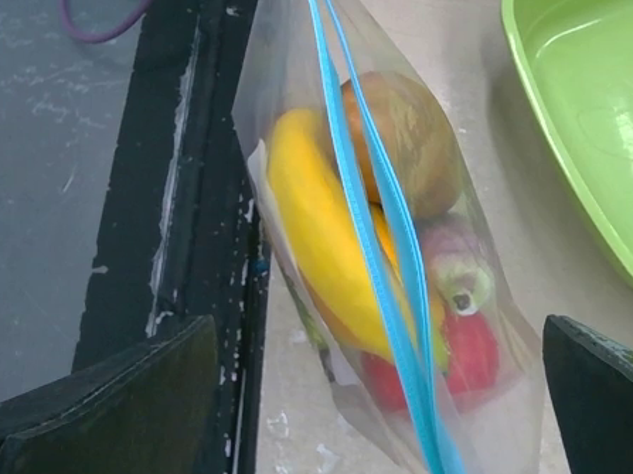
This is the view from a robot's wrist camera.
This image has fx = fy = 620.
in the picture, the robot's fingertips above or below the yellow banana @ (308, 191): Below
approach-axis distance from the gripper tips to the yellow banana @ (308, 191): 0.095 m
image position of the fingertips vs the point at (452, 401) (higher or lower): Higher
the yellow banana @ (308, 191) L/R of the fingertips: Left
